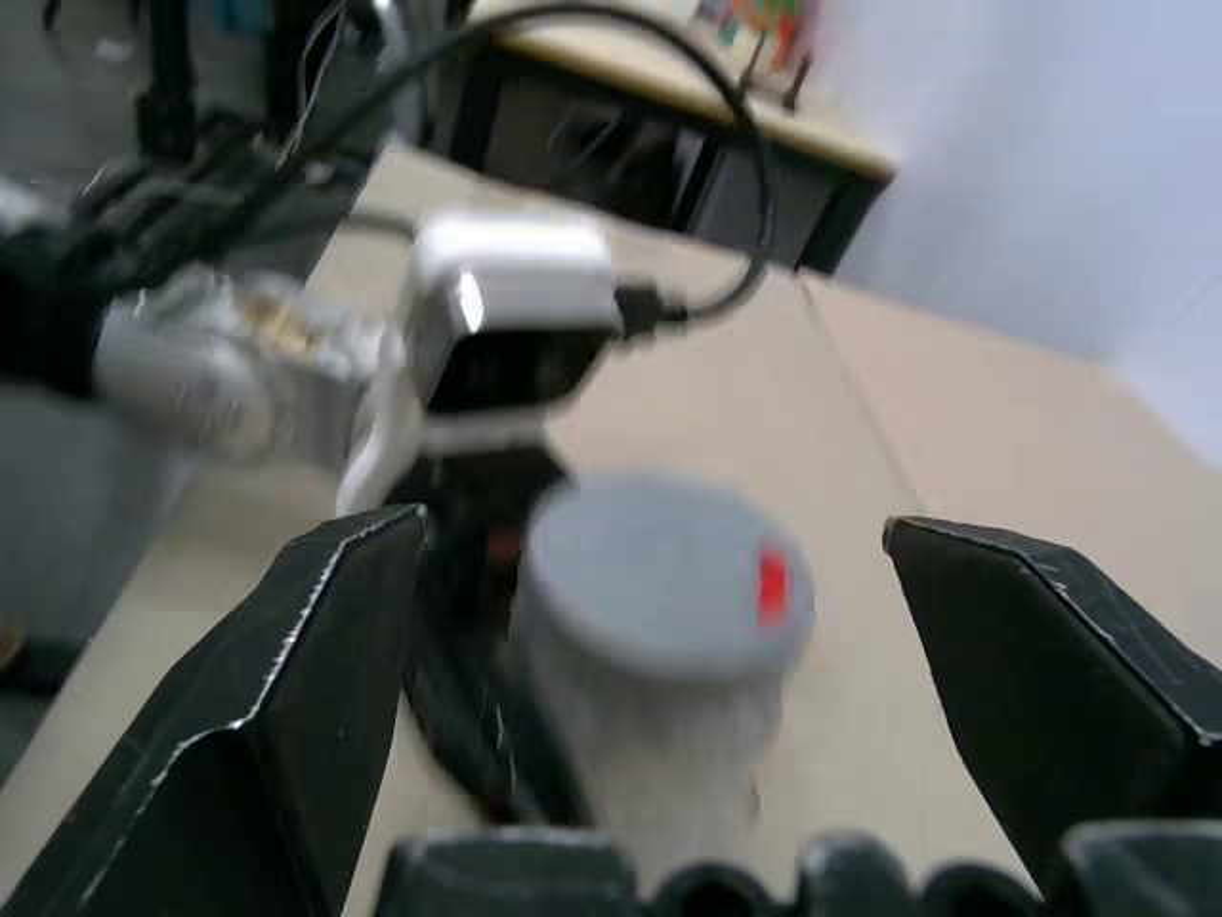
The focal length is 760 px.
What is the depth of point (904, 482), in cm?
47.5
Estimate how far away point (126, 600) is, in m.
0.25
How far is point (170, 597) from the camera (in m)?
0.26
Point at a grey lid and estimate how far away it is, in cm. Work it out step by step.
Position in the image: (663, 574)
Edges: (528, 545), (812, 612)
Apparent size = √((812 − 528)² + (612 − 545)²) = 292 px
Real size ≈ 4.6 cm
Depth = focal length × real size ÷ apparent size = 760 × 4.6 ÷ 292 = 12.0 cm
